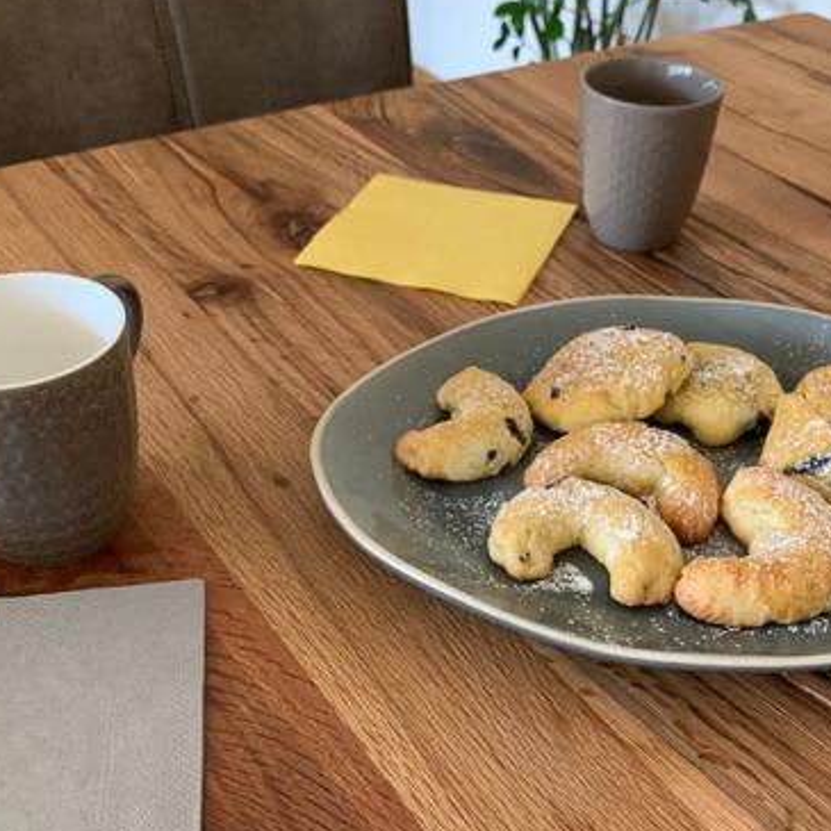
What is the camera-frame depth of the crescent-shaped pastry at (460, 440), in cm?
63.9
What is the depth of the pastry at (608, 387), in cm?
66.6
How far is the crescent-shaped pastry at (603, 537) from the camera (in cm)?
57.5
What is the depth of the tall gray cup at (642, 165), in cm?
85.4
